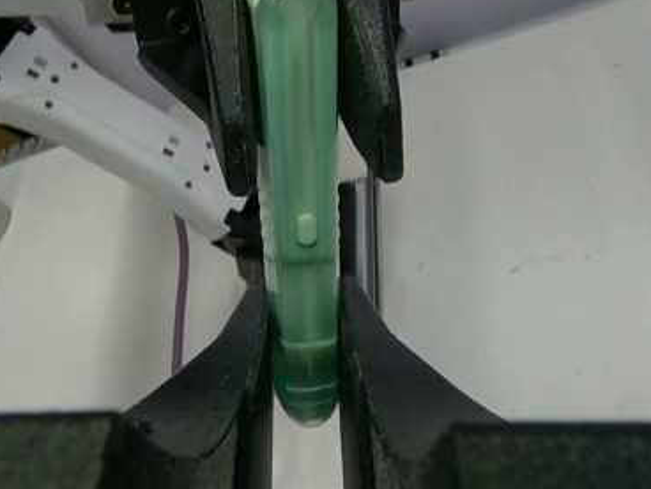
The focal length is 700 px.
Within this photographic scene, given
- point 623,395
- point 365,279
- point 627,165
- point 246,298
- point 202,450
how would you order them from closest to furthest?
point 202,450
point 246,298
point 623,395
point 627,165
point 365,279

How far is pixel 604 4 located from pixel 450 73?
0.522ft

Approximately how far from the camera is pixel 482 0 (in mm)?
717

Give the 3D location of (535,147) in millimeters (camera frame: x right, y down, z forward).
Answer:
(185, -85, 610)

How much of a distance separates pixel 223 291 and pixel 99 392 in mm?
159

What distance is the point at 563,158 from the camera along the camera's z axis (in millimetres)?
593

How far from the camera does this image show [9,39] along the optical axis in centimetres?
44.1

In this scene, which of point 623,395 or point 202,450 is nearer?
point 202,450

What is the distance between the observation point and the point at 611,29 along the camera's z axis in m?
0.636

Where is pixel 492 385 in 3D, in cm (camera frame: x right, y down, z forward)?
(12.3, 10.3, 52.5)

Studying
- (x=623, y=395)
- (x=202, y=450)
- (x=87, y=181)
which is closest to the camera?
(x=202, y=450)

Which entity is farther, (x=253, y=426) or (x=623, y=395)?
(x=623, y=395)

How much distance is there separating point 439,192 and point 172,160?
25.9 centimetres

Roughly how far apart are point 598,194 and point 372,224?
19.9cm

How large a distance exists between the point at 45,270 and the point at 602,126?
639mm

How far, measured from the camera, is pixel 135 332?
2.345 ft

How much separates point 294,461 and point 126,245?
0.348 metres

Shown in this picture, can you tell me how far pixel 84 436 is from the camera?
0.036 metres

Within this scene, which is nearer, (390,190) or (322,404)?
(322,404)

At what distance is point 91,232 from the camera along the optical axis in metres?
0.831

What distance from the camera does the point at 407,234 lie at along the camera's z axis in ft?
2.057

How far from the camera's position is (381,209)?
2.151 ft

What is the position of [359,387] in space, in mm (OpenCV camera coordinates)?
(4, 18, 90)
